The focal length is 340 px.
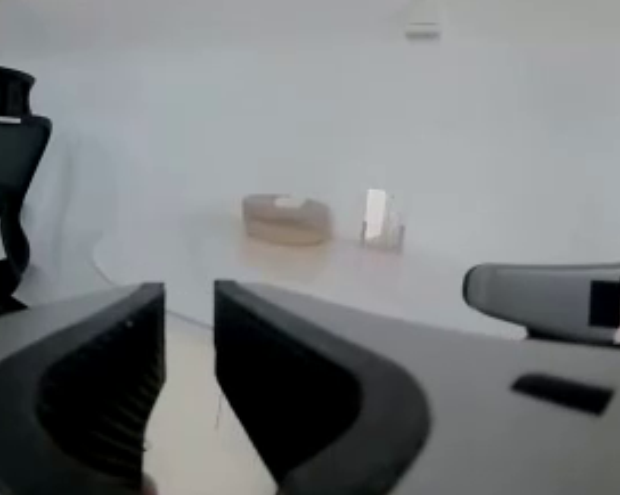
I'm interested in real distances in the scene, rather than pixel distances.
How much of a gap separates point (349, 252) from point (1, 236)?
112.3 cm

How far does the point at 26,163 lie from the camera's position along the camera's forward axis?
0.955 m

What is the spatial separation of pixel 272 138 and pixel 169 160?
350 millimetres

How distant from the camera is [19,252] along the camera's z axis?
1023 millimetres

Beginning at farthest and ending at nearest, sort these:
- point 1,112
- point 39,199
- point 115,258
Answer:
point 39,199 > point 1,112 > point 115,258

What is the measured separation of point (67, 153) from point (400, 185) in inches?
47.14

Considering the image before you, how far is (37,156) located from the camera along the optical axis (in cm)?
99.3

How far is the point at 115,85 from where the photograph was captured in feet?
3.222

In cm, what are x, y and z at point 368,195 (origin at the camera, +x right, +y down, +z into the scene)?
(15.2, -13.0, 92.7)

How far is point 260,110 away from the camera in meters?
0.920

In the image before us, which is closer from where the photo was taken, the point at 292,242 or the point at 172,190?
the point at 292,242

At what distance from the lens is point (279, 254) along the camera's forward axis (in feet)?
2.831

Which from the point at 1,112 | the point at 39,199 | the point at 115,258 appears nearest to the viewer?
the point at 115,258

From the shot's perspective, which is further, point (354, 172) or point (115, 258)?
point (354, 172)

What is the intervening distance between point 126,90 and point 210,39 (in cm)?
36.9

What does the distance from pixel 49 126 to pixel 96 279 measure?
24.68 inches

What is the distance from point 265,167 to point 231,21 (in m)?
0.466

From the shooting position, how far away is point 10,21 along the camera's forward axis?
1007mm

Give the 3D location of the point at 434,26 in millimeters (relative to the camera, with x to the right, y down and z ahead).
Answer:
(360, -531, 793)

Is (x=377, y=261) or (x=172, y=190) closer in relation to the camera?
(x=377, y=261)

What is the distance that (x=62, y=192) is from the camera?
1.135 meters

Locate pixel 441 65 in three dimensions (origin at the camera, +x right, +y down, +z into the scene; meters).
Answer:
(0.361, -0.430, 0.819)

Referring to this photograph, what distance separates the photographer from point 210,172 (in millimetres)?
991
